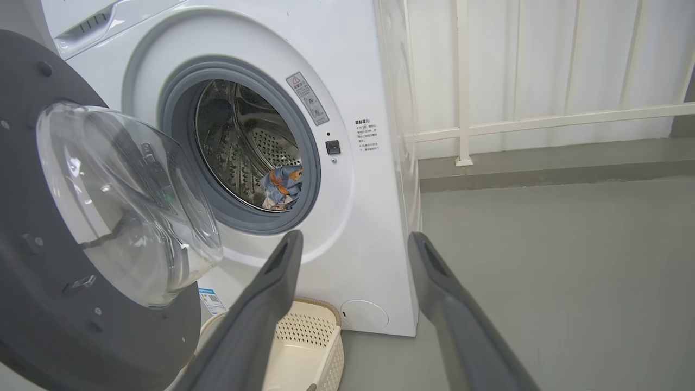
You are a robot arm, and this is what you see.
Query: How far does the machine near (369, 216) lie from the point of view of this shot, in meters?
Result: It's roughly 0.43m from the lens.
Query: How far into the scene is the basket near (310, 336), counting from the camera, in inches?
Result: Approximately 23in.
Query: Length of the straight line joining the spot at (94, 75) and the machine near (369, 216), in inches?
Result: It comes to 21in.
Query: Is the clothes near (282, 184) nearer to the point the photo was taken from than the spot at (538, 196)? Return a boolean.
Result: True
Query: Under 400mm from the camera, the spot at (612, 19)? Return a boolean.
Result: False
